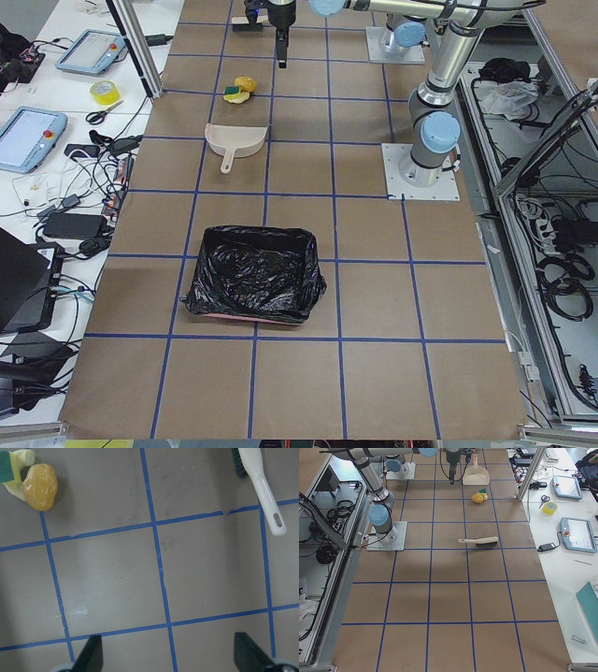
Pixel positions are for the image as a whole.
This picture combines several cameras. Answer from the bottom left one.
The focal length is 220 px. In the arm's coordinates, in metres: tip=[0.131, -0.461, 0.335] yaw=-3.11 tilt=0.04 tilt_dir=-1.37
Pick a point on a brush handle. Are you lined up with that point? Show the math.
Brush handle: pixel (264, 489)
Where the gripper would land: (158, 577)
Error right in the image ≈ 0.203 m
Error up in the image ≈ 0.171 m
Image right, in the arm's axes = (cos(yaw), sin(yaw)) = (cos(-3.11), sin(-3.11)) = (-1.000, -0.032)
Image up, in the arm's axes = (-sin(yaw), cos(yaw)) = (0.032, -1.000)
Move = error right * image right + error up * image up = 0.203 * (-1.000, -0.032) + 0.171 * (0.032, -1.000) = (-0.198, -0.177) m
New position = tip + move = (0.131, -0.461) + (-0.198, -0.177) = (-0.067, -0.638) m
Length of the move = sqrt((-0.198)^2 + (-0.177)^2) = 0.266 m
Lined up (within 0.02 m)? 0.266 >= 0.02, so no
